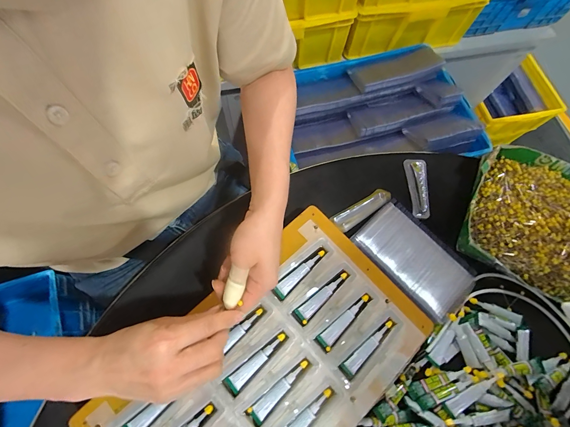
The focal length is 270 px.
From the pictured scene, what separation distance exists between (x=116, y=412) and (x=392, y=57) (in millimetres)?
970

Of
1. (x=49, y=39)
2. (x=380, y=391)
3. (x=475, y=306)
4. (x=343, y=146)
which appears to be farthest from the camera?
(x=343, y=146)

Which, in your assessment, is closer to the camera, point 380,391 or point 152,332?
point 152,332

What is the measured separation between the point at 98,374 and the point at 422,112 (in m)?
0.819

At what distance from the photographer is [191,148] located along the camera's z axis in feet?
0.932

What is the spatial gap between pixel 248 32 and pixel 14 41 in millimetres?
177

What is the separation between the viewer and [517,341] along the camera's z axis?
382mm

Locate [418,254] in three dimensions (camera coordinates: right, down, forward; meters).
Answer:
(0.195, 0.060, 0.401)

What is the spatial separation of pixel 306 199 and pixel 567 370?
437 mm

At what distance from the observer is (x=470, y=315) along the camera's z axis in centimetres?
39.0

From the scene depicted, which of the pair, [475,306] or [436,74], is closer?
[475,306]

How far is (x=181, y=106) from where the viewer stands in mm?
229

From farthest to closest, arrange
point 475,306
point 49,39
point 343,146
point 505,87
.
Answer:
point 505,87 > point 343,146 > point 475,306 > point 49,39

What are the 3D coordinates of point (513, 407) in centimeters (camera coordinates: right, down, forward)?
(29.1, 24.7, 34.8)

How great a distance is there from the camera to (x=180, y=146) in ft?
0.856

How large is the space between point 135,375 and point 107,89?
219 millimetres

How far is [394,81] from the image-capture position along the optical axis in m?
0.720

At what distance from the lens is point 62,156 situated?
17.9 cm

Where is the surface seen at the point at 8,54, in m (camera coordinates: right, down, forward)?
(-0.136, -0.078, 0.134)

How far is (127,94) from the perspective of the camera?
18.8 centimetres

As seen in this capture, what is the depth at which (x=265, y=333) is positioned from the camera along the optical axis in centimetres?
34.2

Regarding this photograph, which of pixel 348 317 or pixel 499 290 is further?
pixel 499 290

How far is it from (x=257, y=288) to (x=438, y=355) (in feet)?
0.898
